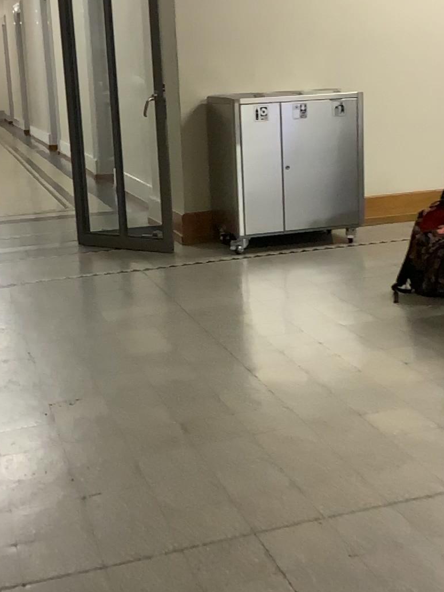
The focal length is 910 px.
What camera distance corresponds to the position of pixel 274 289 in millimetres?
4901

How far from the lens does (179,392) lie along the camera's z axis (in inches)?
137

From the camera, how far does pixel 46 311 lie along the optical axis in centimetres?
463

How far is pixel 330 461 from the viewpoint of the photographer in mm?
2837

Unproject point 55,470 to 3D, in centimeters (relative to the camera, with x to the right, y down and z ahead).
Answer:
(-51, 54, 287)

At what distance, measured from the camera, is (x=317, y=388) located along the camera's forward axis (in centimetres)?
345

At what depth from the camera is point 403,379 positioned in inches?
137

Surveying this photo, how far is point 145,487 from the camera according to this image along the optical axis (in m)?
2.73

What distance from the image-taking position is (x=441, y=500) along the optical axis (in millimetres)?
2557

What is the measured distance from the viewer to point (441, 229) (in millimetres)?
4578
